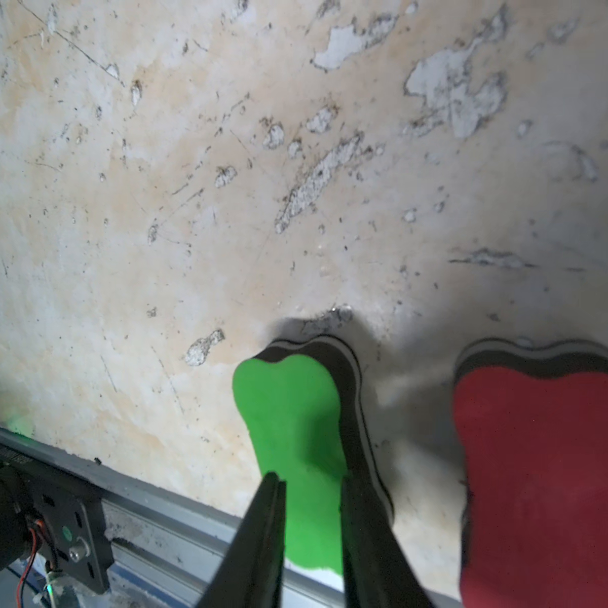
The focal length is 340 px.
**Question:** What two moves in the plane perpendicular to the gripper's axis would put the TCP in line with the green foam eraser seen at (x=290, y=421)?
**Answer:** left 0.4 cm, up 1.2 cm

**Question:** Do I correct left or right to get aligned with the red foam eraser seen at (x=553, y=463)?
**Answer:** right

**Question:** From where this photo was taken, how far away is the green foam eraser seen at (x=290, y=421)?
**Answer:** approx. 10.0 cm

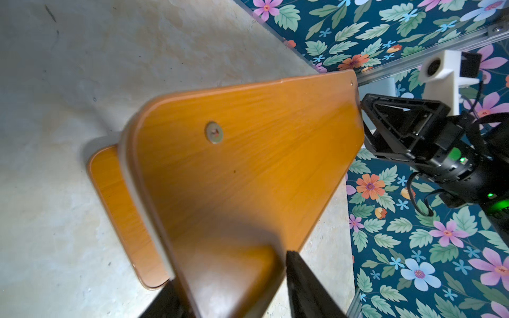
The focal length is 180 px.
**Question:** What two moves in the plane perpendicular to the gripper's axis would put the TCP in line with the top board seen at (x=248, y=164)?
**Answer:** right 0.1 cm, up 4.8 cm

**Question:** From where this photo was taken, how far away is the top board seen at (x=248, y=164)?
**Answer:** approx. 8.4 cm

